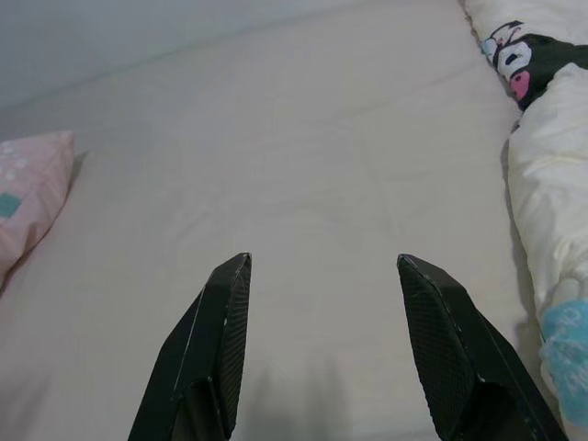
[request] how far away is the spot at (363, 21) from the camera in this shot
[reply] 81.7 cm
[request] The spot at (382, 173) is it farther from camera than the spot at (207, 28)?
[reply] no
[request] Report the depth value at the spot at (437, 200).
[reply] 44.0 cm
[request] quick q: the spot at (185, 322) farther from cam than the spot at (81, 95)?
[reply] no
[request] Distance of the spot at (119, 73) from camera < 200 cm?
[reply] yes
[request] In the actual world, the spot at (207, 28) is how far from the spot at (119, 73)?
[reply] 25.0 cm
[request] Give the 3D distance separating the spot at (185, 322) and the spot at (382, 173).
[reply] 43.8 cm
